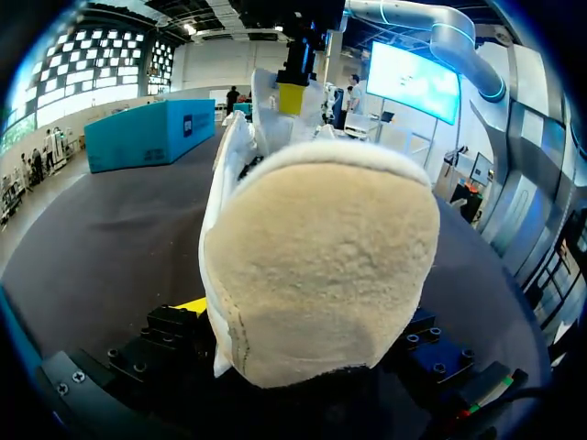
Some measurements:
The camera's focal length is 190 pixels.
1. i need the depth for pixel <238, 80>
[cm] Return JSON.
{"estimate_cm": 404.9}
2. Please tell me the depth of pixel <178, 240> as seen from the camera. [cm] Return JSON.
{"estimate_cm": 16.7}
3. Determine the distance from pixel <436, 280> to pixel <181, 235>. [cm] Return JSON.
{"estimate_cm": 27.2}
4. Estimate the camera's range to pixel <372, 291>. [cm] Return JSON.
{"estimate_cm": 4.7}
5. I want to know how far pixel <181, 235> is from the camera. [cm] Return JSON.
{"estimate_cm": 17.4}
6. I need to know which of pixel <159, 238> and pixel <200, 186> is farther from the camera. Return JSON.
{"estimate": "pixel <200, 186>"}
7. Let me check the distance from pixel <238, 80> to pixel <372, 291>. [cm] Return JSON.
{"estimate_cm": 581.0}
